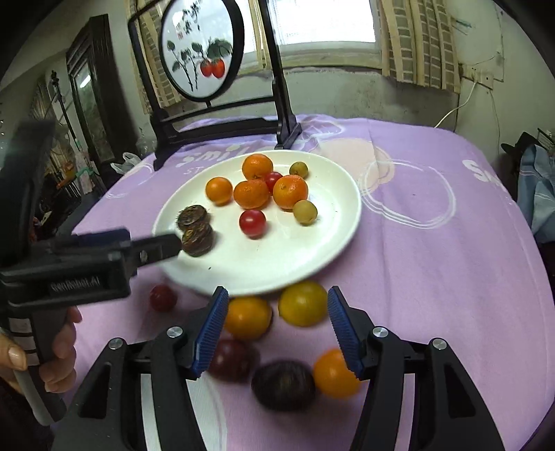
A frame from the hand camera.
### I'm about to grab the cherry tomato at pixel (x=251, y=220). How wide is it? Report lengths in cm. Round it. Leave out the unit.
3

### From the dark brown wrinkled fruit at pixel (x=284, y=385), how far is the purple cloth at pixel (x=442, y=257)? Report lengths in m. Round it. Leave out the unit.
0.19

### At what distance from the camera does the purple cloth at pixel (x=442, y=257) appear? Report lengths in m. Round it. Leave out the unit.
0.18

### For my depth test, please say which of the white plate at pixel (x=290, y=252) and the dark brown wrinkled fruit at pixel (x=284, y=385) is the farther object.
white plate

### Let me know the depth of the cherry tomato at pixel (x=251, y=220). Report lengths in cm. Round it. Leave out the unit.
23

